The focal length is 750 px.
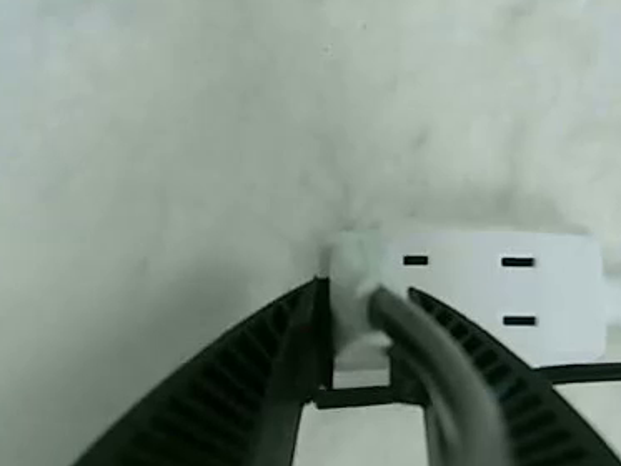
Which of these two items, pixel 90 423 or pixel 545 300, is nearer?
pixel 545 300

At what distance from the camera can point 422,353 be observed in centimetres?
11.4

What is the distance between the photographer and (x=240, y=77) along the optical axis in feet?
0.654

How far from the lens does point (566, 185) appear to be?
0.184m

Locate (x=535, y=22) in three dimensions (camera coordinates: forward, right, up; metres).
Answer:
(0.192, 0.059, 0.055)

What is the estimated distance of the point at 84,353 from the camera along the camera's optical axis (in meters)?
0.190

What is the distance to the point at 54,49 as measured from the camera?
0.677 feet

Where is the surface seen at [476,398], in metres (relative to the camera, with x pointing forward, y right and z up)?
(0.101, 0.022, -0.022)

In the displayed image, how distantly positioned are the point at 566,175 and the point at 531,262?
0.122ft

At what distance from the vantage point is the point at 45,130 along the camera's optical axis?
202 mm

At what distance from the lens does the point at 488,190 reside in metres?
0.186

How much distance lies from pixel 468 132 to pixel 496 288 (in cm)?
5.2

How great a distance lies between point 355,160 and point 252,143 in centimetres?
2.7

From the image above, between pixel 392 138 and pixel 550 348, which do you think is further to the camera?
pixel 392 138

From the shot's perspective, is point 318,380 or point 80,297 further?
point 80,297

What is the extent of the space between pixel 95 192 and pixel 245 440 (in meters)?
0.116

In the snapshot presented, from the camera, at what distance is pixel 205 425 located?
100mm
